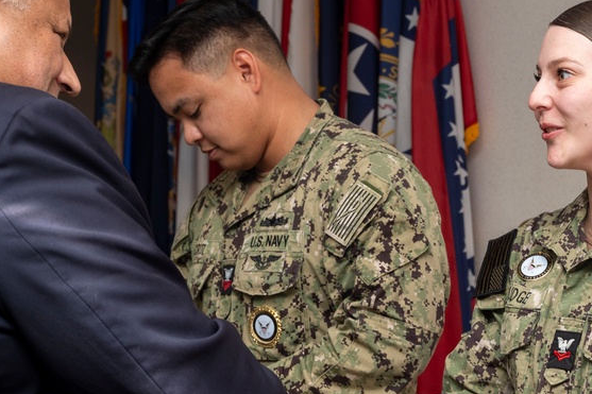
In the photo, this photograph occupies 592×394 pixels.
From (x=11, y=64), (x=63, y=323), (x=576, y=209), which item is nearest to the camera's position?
(x=63, y=323)

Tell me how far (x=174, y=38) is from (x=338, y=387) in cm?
85

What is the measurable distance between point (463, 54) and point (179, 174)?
1.16 metres

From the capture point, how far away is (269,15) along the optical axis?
11.6ft

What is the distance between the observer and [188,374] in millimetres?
1233

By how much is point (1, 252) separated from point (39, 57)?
43 cm

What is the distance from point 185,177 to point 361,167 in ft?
5.86

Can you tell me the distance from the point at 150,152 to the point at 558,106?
2.73 metres

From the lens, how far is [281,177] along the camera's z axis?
7.41 feet

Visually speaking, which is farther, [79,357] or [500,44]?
[500,44]

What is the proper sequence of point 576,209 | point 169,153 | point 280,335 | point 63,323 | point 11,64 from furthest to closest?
1. point 169,153
2. point 280,335
3. point 576,209
4. point 11,64
5. point 63,323

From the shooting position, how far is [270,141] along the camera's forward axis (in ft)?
7.64

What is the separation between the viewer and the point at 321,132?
7.55ft

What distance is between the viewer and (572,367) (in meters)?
1.61

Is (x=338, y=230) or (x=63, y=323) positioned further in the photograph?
(x=338, y=230)

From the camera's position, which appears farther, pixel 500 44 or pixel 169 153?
pixel 169 153

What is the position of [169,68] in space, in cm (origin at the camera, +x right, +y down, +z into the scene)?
(-27, -28, 234)

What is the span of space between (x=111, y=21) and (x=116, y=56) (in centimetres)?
15

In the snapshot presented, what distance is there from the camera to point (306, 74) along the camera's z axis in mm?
3469

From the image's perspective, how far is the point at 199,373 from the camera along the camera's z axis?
1243 millimetres

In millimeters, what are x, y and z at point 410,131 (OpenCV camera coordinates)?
(343, -196, 3234)

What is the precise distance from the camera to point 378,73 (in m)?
3.29

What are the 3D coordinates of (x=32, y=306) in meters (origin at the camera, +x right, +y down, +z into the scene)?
(-0.29, 0.12, 1.17)
